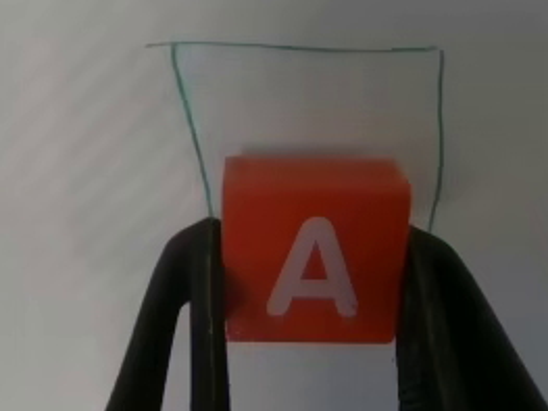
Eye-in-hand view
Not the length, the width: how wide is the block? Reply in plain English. Width-wise, the block comes in at 1.1 inches.
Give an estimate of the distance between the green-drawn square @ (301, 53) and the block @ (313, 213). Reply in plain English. The distance of the green-drawn square from the block is about 1.3 inches.
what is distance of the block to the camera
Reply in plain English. From the viewpoint of this photo, the block is 4.1 inches away.
